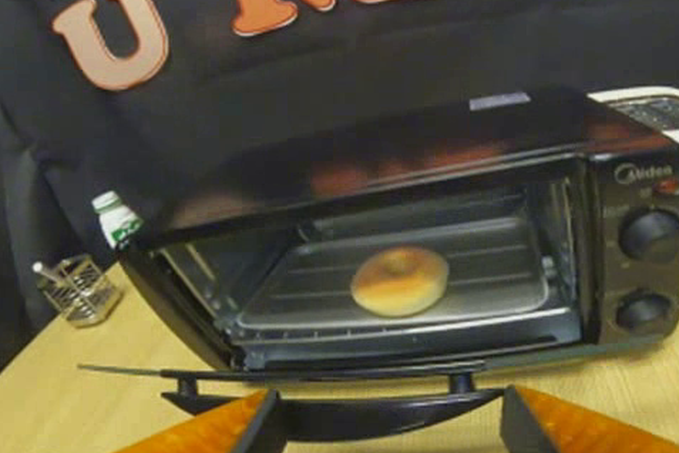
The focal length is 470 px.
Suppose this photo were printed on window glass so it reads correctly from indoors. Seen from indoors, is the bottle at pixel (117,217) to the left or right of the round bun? left
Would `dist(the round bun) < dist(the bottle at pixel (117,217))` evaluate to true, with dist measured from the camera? yes
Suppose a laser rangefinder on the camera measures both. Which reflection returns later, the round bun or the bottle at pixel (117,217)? the bottle
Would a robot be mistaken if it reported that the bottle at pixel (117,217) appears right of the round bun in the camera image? yes
